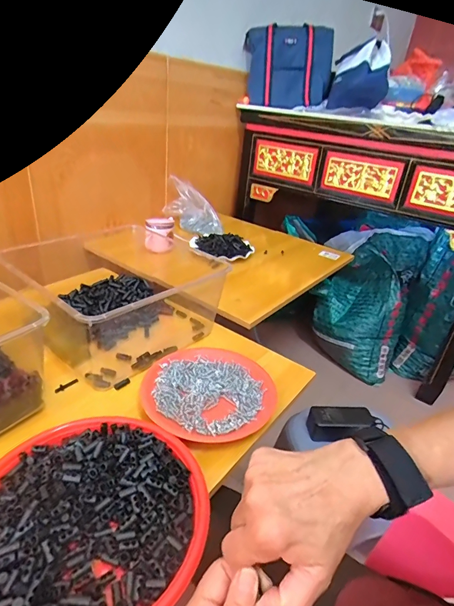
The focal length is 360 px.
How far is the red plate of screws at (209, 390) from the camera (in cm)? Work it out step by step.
Opposite edges: (140, 395), (277, 395)
Real size: about 20.6 cm
Size in pixels = 277 - 140 = 137 px
Depth = focal length * real size / size in pixels = 360 * 20.6 / 137 = 54.1 cm
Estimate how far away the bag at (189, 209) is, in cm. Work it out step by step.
Opposite edges: (169, 179), (222, 225)
Real size: about 23.2 cm
Size in pixels = sqrt((222 - 169)^2 + (225 - 179)^2) = 70 px
Depth = focal length * real size / size in pixels = 360 * 23.2 / 70 = 119.3 cm
